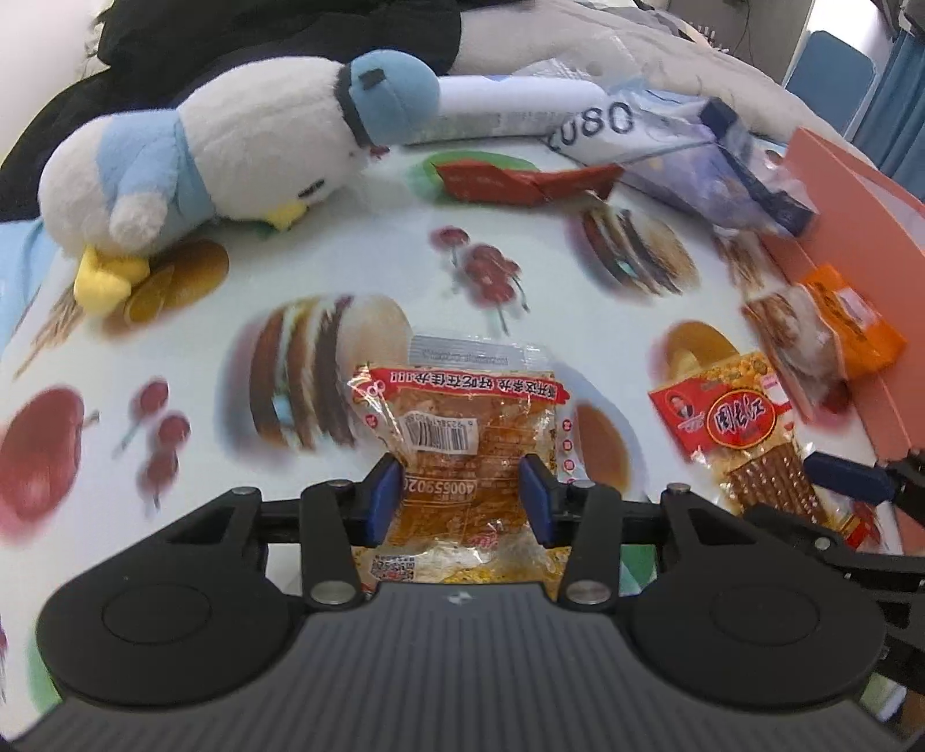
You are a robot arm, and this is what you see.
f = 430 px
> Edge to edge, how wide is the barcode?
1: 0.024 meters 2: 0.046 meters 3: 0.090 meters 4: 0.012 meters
4: 0.012 meters
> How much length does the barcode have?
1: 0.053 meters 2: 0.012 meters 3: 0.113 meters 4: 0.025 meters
4: 0.025 meters
